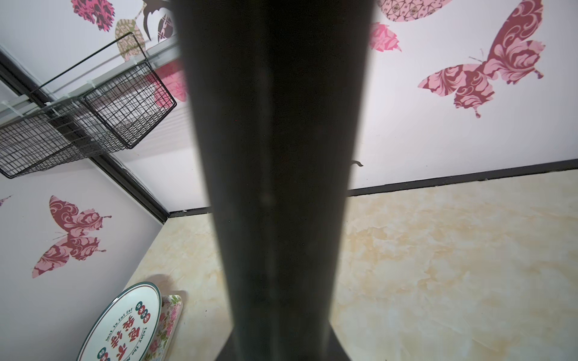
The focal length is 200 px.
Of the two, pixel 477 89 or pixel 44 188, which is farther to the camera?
pixel 44 188

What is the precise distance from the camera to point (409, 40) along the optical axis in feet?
1.14

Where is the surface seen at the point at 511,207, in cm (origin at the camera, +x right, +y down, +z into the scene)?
(42.3, 5.8, 37.2)

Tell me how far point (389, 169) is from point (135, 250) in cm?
80.8

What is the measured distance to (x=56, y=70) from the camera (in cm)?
44.2

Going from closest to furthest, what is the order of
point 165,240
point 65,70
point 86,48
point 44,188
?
point 86,48
point 65,70
point 44,188
point 165,240

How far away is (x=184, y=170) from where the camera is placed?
625 mm

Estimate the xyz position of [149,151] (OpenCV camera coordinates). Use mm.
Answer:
(-391, -61, 598)

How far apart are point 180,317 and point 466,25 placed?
75.3 centimetres

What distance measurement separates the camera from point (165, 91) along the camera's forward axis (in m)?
0.41

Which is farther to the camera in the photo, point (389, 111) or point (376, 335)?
point (389, 111)

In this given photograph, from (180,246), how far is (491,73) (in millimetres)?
820

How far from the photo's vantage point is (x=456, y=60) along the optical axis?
1.169 feet

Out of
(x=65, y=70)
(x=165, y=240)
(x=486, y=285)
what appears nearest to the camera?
(x=486, y=285)

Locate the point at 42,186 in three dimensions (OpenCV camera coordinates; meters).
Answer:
(-0.581, 0.029, 0.489)

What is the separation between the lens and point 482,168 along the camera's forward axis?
462mm

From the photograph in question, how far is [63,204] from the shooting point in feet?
1.71

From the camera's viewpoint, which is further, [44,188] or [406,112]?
[44,188]

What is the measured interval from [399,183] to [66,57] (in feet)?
2.62

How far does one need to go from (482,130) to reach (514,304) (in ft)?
0.99

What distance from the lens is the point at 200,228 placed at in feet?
2.08

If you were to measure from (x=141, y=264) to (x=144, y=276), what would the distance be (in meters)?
0.05

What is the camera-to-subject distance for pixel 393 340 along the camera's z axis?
1.002 feet
